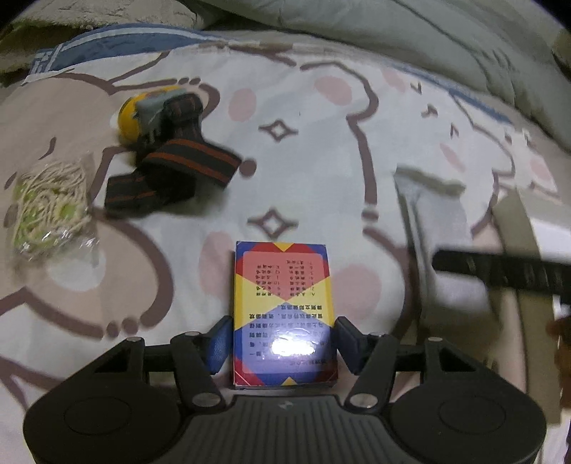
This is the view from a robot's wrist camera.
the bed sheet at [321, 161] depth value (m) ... 0.228
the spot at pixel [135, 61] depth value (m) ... 0.238
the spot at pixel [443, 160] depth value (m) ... 0.263
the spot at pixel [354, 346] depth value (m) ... 0.109
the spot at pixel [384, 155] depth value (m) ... 0.243
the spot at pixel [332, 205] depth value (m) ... 0.212
